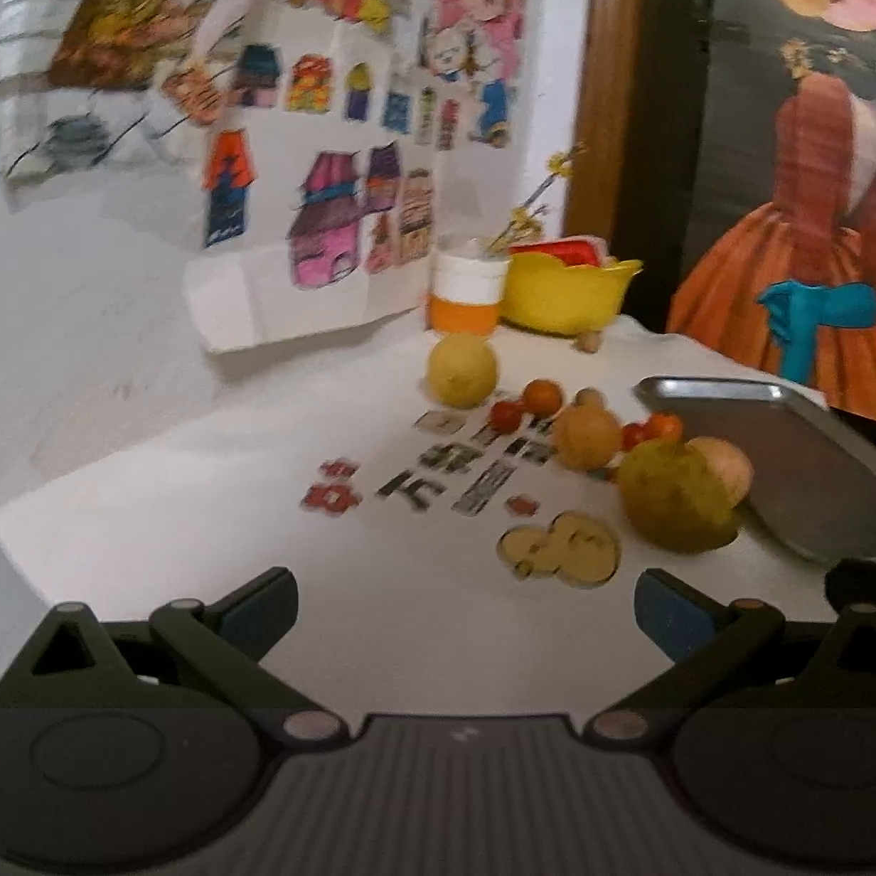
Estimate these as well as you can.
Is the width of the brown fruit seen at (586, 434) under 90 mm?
Yes
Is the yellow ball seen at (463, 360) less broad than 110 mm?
Yes
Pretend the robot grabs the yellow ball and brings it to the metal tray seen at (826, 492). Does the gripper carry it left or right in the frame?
Right
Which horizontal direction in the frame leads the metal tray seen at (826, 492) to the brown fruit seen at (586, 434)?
Left
